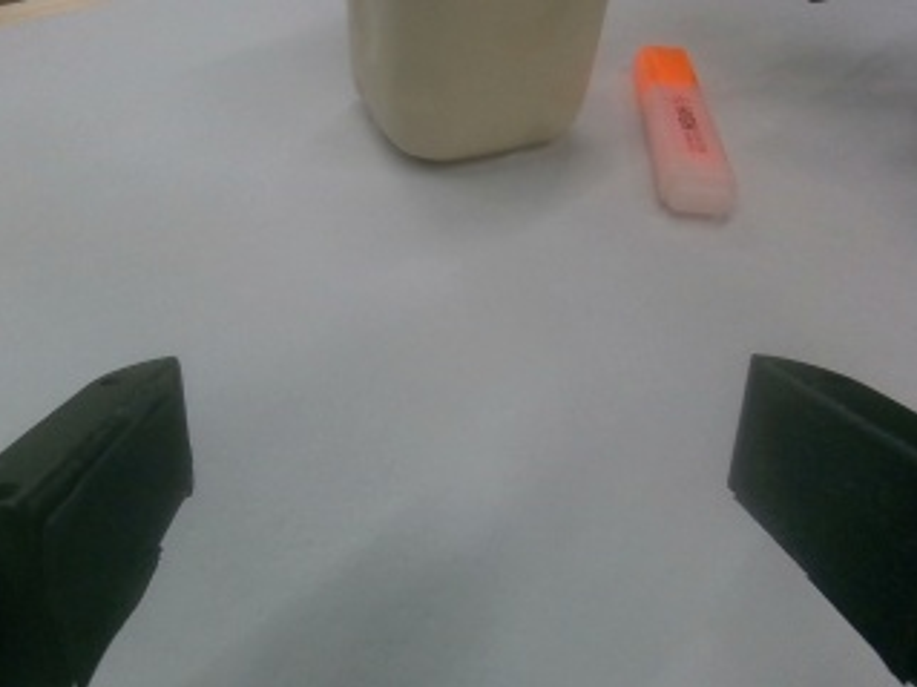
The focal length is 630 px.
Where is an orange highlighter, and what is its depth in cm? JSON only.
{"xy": [694, 173], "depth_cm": 21.9}
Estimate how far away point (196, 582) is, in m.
0.137
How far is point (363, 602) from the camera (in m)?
0.134
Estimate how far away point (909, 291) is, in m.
0.198
